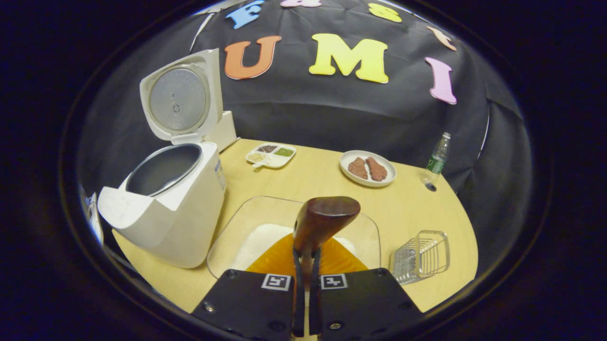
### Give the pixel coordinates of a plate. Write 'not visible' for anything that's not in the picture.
column 367, row 168

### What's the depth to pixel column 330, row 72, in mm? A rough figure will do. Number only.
523

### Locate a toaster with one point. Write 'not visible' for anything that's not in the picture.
not visible

